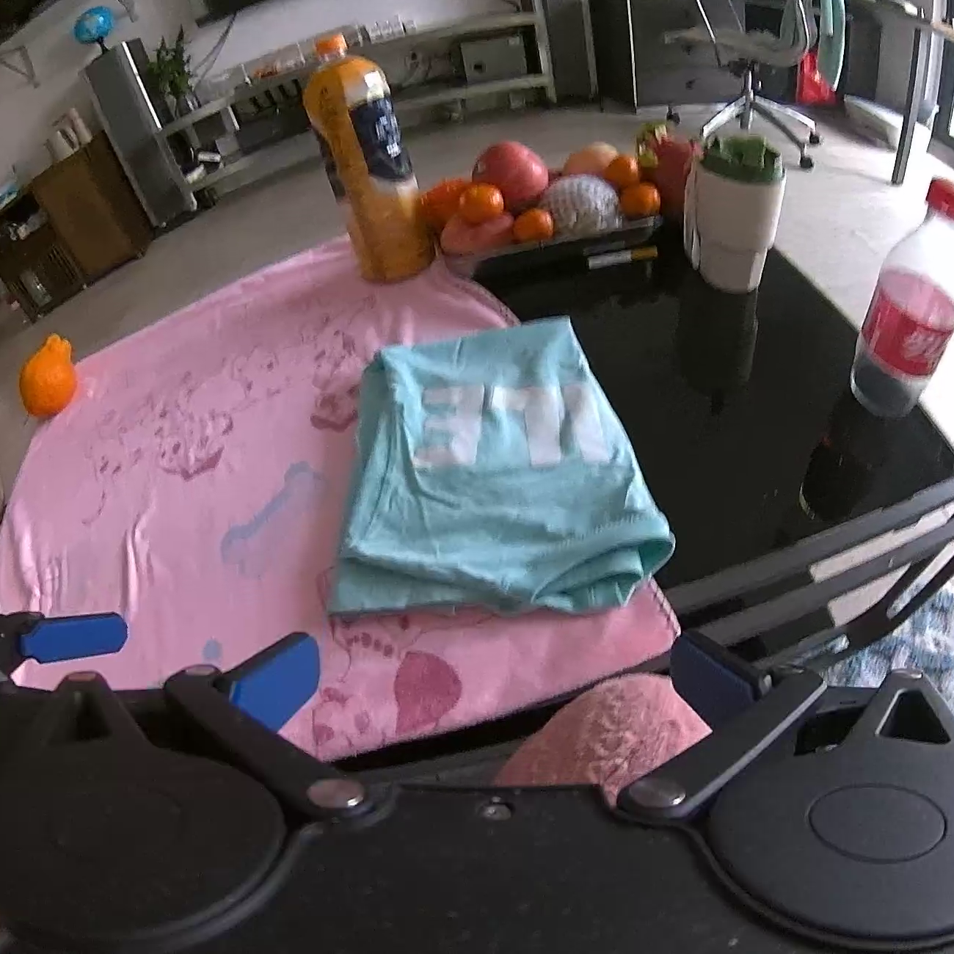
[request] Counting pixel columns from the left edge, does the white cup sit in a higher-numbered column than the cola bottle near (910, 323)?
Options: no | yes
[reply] no
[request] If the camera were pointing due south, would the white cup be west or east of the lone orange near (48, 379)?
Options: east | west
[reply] west
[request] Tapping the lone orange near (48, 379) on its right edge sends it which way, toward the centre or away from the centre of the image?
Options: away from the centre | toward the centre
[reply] away from the centre
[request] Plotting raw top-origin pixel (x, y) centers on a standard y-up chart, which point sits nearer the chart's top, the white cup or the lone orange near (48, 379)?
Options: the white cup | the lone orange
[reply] the lone orange
